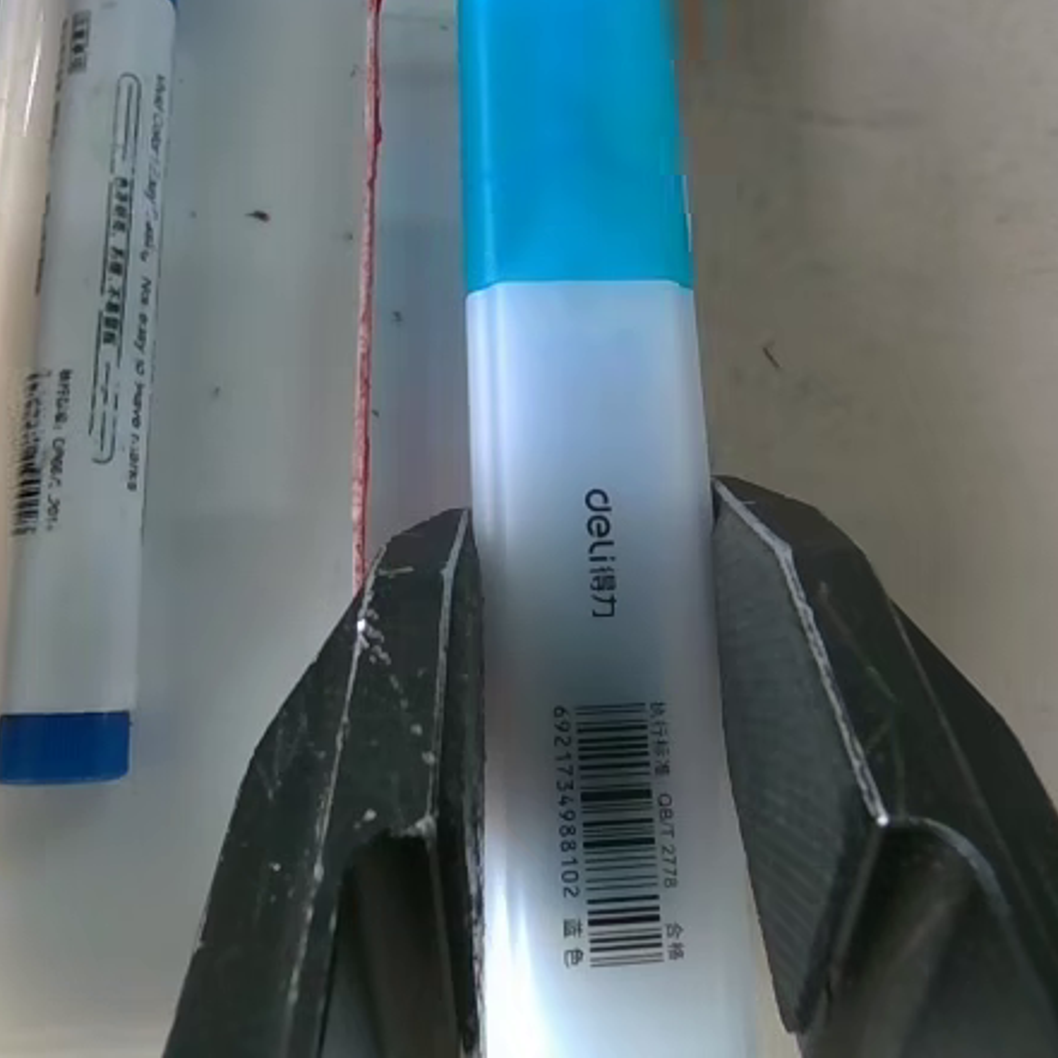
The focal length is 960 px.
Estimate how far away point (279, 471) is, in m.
0.105
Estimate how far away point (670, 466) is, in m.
0.098
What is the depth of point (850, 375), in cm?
12.0
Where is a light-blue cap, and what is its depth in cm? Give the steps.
Pixel: (569, 197)
Opposite edges: (462, 121), (678, 115)
Size in pixels = sqrt((678 - 462)^2 + (121 - 115)^2) = 216 px
Real size ≈ 2.5 cm
Distance = focal length * real size / size in pixels = 960 * 2.5 / 216 = 11.1 cm
